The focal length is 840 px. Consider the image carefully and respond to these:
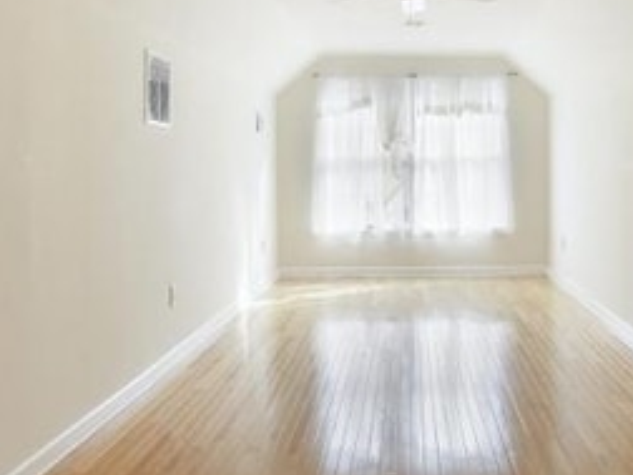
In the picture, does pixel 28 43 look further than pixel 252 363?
No

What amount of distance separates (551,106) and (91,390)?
236 inches

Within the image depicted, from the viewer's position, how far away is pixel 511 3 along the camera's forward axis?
19.7 feet

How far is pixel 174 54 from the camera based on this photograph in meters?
4.95

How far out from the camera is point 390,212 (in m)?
8.70

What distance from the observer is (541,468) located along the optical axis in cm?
305

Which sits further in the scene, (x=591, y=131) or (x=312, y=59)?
(x=312, y=59)

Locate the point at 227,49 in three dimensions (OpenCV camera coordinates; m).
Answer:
(-0.61, -1.33, 5.95)

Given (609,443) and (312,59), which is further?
(312,59)

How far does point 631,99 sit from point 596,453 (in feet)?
8.59

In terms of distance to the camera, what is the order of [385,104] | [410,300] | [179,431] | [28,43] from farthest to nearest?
[385,104] → [410,300] → [179,431] → [28,43]

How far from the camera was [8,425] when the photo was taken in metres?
3.03

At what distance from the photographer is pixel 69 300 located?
3546 mm

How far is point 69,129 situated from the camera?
3488 mm

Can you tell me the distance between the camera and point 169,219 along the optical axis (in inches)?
193

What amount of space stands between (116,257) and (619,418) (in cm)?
239

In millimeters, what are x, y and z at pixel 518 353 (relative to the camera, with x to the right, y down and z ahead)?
(1241, 704, 5051)

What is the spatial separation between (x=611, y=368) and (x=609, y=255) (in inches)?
56.1

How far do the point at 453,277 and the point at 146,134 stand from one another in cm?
481

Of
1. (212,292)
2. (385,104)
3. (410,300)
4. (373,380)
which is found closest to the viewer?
(373,380)

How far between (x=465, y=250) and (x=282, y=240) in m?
1.92

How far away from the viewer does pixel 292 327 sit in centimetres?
609

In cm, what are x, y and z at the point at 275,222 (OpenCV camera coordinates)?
(-40, -17, 876)
